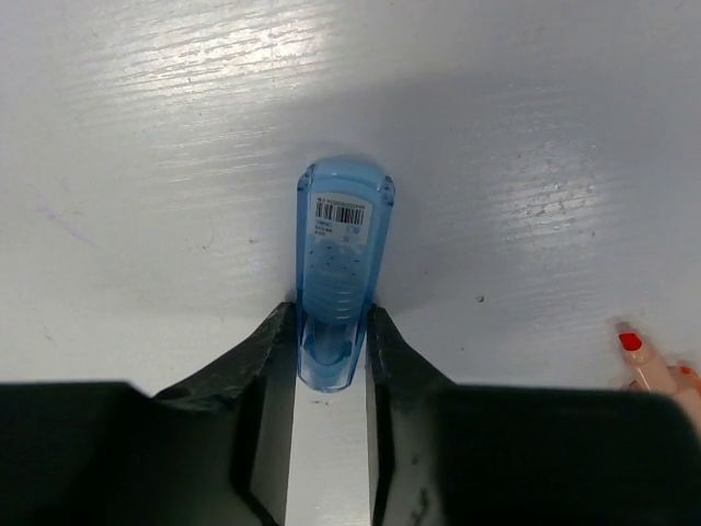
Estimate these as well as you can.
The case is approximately 26 mm in width.
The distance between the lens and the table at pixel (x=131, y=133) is 119 mm.
